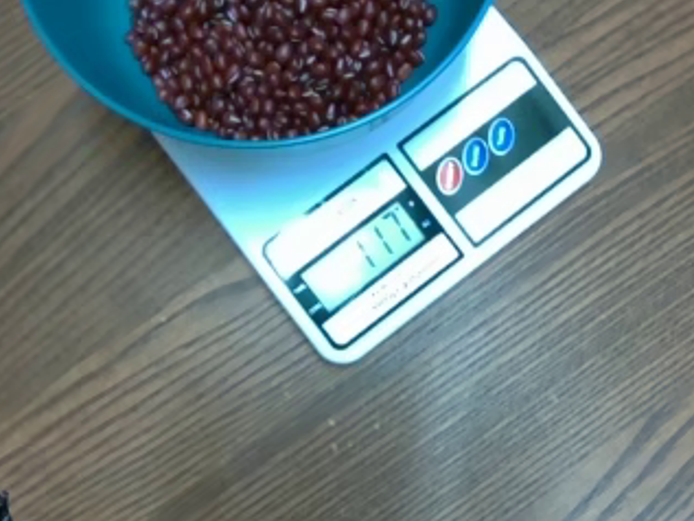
1. How far away does pixel (673, 517) sit from the point where this was shot?
That's 29.9 centimeters.
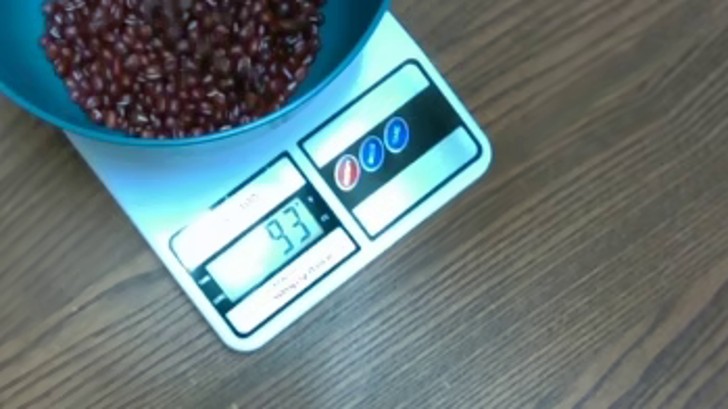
2. How far away does pixel (549, 149) sit from the point where this was shot?
That's 34.7 centimeters.
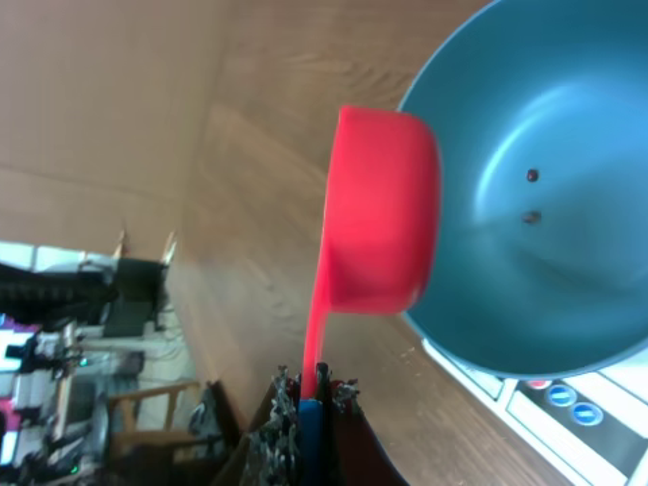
3. How far away does pixel (536, 137) sit from the point where this was shot?
That's 24.2 centimeters.
